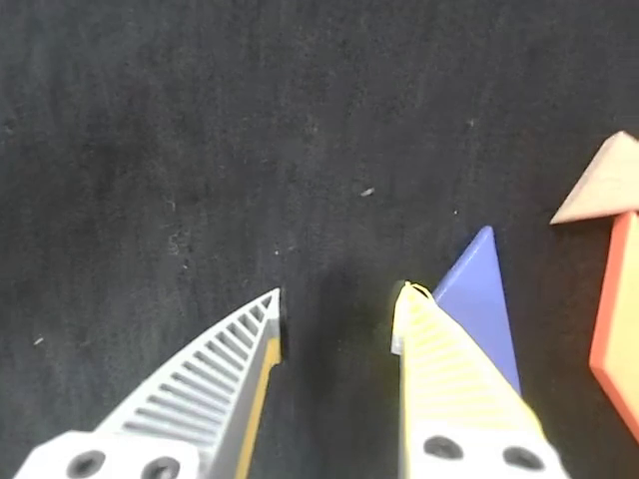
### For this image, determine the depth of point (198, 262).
14.7 cm

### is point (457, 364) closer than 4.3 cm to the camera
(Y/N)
N

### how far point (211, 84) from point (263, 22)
2.9 cm

